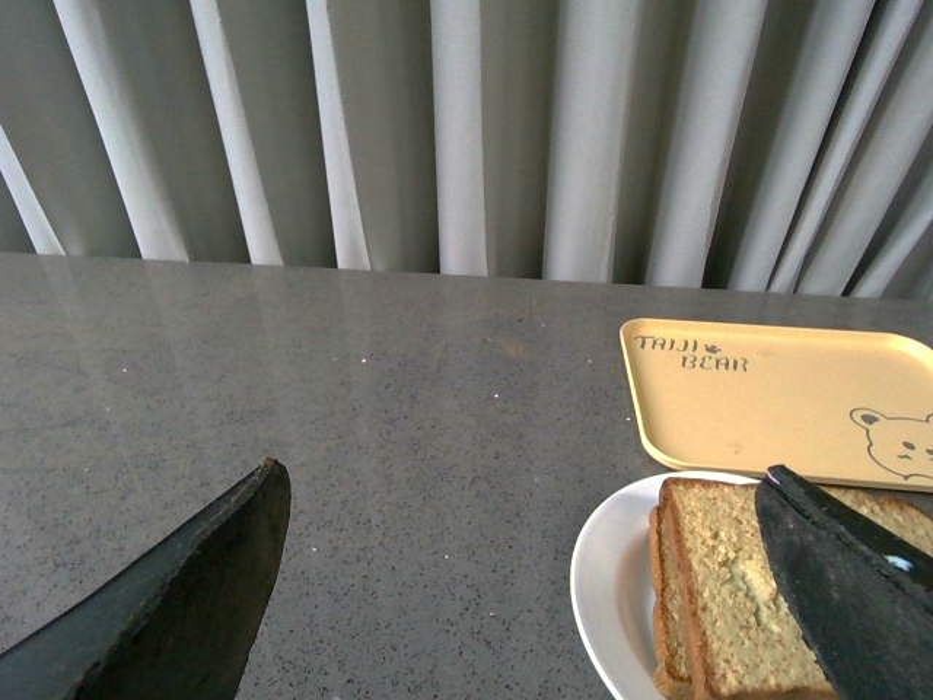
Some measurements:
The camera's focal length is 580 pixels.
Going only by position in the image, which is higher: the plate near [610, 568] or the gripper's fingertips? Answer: The gripper's fingertips.
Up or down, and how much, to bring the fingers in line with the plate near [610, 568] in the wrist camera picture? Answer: Down 207 millimetres.
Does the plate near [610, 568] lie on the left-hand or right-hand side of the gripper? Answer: Right.
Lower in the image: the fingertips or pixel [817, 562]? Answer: Pixel [817, 562].
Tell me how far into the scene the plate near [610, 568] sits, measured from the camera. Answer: 339 millimetres.
